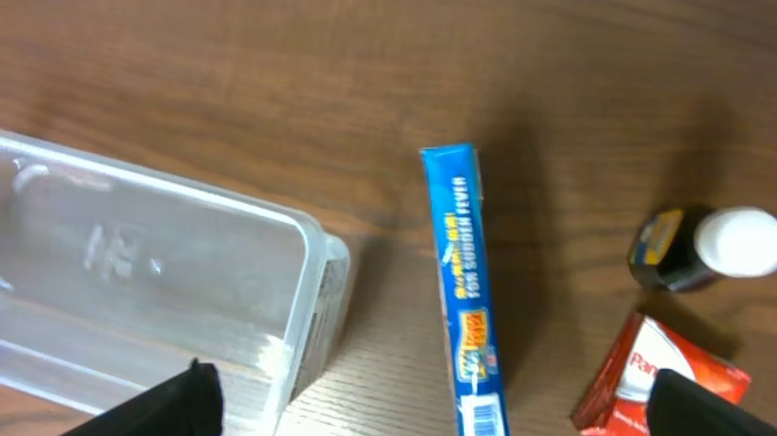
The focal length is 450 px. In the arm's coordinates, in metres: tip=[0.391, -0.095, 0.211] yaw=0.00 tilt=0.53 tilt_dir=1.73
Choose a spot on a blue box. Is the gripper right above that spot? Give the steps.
Blue box: pixel (463, 310)
Where the gripper would land: (457, 336)
Offset right in the picture ≈ 0.003 m
Offset up in the picture ≈ 0.012 m
Picture right, in the arm's axes = (cos(yaw), sin(yaw)) = (cos(0.00), sin(0.00)) = (1.000, 0.000)
Picture up, in the arm's axes = (-sin(yaw), cos(yaw)) = (0.000, 1.000)
Move = offset right * picture right + offset up * picture up = 0.003 * (1.000, 0.000) + 0.012 * (0.000, 1.000) = (0.003, 0.012) m
Goal = tip + move = (0.391, -0.095) + (0.003, 0.012) = (0.394, -0.083) m
Length of the move = sqrt(0.003^2 + 0.012^2) = 0.012 m
Lined up (within 0.02 m)? 0.012 < 0.02, so yes
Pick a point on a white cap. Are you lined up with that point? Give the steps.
White cap: pixel (713, 248)
Where the gripper would land: (457, 336)
Offset right in the picture ≈ 0.118 m
Offset up in the picture ≈ 0.042 m
Picture right, in the arm's axes = (cos(yaw), sin(yaw)) = (cos(0.00), sin(0.00)) = (1.000, 0.000)
Picture up, in the arm's axes = (-sin(yaw), cos(yaw)) = (0.000, 1.000)
Move = offset right * picture right + offset up * picture up = 0.118 * (1.000, 0.000) + 0.042 * (0.000, 1.000) = (0.118, 0.042) m
Goal = tip + move = (0.391, -0.095) + (0.118, 0.042) = (0.509, -0.053) m
Length of the move = sqrt(0.118^2 + 0.042^2) = 0.125 m
Lined up (within 0.02 m)? 0.125 >= 0.02, so no
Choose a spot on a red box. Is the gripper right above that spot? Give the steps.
Red box: pixel (625, 418)
Where the gripper would land: (457, 336)
Offset right in the picture ≈ 0.099 m
Offset up in the picture ≈ -0.055 m
Picture right, in the arm's axes = (cos(yaw), sin(yaw)) = (cos(0.00), sin(0.00)) = (1.000, 0.000)
Picture up, in the arm's axes = (-sin(yaw), cos(yaw)) = (0.000, 1.000)
Move = offset right * picture right + offset up * picture up = 0.099 * (1.000, 0.000) + (-0.055) * (0.000, 1.000) = (0.099, -0.055) m
Goal = tip + move = (0.391, -0.095) + (0.099, -0.055) = (0.490, -0.150) m
Length of the move = sqrt(0.099^2 + (-0.055)^2) = 0.113 m
Lined up (within 0.02 m)? 0.113 >= 0.02, so no
